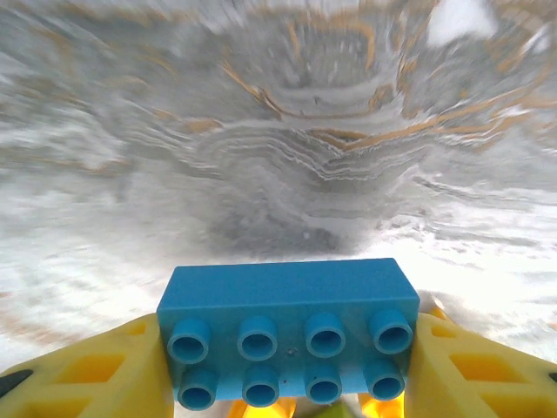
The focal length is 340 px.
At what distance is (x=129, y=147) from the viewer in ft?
0.411

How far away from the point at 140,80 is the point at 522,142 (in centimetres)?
13.6

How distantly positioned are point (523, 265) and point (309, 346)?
0.341ft

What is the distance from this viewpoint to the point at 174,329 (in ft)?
0.266

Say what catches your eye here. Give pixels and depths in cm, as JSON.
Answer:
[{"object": "blue eight-stud brick", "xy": [287, 335], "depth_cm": 8.3}]

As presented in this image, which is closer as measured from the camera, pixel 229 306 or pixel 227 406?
pixel 229 306

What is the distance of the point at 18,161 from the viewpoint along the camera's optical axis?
12.8cm

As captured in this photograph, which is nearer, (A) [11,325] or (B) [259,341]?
(B) [259,341]

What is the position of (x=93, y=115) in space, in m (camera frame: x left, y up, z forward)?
(0.068, 0.034, 0.122)

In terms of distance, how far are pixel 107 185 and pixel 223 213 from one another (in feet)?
0.149

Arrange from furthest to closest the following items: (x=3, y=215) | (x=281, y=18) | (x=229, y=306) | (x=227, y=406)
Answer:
(x=227, y=406) > (x=3, y=215) > (x=281, y=18) > (x=229, y=306)

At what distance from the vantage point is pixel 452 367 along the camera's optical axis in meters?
0.064

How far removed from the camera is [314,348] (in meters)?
0.080

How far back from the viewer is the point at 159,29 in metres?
0.114

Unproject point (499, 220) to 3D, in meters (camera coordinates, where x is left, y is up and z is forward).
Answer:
(-0.082, -0.004, 0.128)

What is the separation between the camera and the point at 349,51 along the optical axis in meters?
0.113

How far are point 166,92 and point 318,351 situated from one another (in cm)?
9.7

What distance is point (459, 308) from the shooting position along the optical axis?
0.139m
